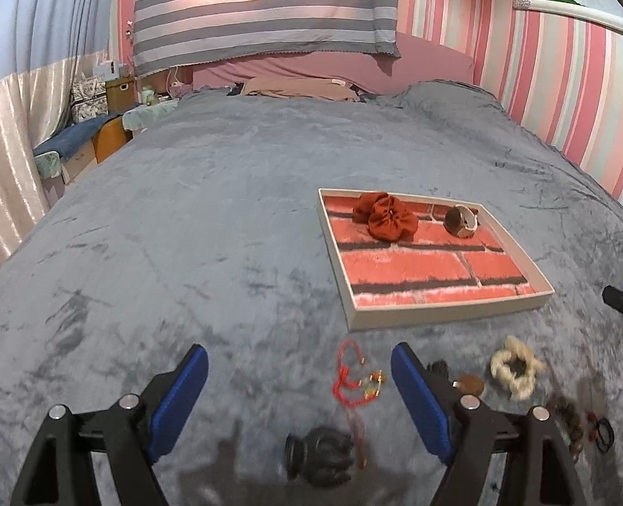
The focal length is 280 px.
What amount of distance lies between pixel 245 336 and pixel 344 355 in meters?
0.095

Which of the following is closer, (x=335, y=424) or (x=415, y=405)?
(x=415, y=405)

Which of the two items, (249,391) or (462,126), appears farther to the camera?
(462,126)

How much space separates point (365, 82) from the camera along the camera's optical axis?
158.6cm

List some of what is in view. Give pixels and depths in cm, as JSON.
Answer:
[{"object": "grey bedspread", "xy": [190, 244], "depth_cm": 34.2}]

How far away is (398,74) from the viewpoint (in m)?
1.553

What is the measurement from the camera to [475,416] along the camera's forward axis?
63 millimetres

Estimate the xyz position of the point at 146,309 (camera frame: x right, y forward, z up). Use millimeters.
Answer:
(-176, 254, -59)

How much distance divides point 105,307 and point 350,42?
1.915 metres

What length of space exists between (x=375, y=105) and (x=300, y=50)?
0.646 metres

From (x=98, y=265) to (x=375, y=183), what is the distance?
509 millimetres

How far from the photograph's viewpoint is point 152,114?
4.559 feet

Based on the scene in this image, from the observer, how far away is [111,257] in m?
0.306

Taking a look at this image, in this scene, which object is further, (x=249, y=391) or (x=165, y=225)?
(x=165, y=225)

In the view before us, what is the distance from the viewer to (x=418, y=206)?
462 mm

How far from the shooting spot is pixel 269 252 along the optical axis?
0.346 meters

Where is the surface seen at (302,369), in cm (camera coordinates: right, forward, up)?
(-0.7, 22.8, -10.2)

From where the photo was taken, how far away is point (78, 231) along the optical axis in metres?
0.342
